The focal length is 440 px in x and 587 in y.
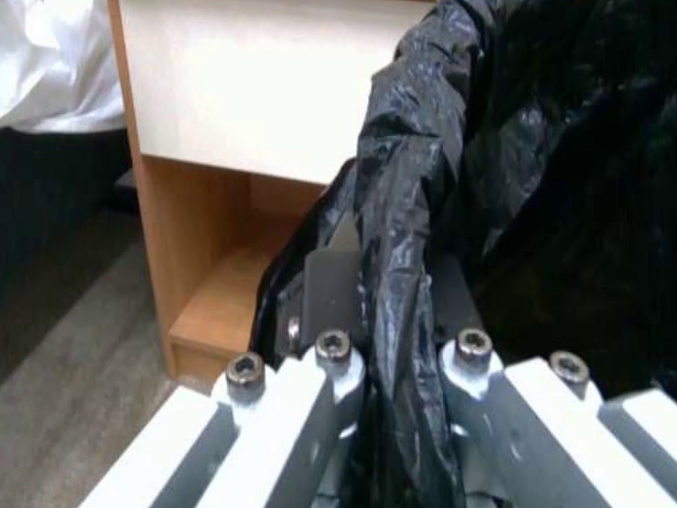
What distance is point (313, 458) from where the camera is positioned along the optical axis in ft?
0.263

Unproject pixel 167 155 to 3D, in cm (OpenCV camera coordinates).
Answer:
(-20.0, -8.7, 50.8)

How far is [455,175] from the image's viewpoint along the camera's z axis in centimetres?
11.8

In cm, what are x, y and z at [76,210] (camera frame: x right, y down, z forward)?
(-35.7, -4.5, 58.7)

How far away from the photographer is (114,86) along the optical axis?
55.4 centimetres

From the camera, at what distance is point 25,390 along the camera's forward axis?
63.4 centimetres

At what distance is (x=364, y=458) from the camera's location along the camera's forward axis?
9.3cm

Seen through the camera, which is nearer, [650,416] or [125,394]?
[650,416]

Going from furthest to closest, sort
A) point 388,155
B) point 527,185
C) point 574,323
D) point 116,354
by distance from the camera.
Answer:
point 116,354 > point 574,323 > point 527,185 > point 388,155

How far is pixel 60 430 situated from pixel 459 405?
0.661 m

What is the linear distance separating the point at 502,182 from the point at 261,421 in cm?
13.1

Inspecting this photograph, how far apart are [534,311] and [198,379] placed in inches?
22.18

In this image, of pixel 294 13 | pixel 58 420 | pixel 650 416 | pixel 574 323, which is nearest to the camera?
pixel 650 416

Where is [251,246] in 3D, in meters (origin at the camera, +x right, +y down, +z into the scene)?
(-0.157, -0.011, 0.787)

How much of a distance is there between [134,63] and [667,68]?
1.546 feet

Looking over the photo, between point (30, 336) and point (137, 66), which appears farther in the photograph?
point (30, 336)

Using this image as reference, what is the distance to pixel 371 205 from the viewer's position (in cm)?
11.4

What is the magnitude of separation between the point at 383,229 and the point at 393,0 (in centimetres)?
32.2

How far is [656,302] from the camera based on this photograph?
19.6 cm

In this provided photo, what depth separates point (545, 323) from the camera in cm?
20.6

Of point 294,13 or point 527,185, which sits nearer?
point 527,185

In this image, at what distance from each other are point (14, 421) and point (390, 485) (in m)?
0.702

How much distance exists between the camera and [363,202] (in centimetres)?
11.9
